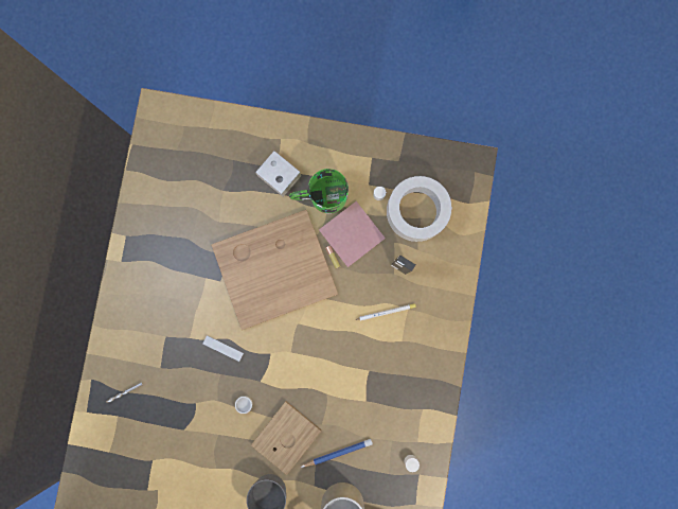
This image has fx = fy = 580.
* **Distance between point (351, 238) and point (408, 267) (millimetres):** 153 mm
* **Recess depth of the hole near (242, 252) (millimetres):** 6 mm
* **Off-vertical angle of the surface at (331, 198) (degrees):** 90 deg
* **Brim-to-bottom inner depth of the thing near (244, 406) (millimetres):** 10 mm
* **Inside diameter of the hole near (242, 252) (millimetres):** 33 mm
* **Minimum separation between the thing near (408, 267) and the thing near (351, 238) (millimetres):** 43 mm
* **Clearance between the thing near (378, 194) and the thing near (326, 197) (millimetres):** 49 mm
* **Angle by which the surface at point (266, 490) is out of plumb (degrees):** 90 deg
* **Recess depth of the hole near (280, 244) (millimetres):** 6 mm
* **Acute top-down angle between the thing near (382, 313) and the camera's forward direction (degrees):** 77 deg
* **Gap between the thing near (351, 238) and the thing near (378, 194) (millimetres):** 31 mm
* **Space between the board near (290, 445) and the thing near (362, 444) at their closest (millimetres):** 11 mm
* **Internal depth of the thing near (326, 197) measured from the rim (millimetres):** 60 mm
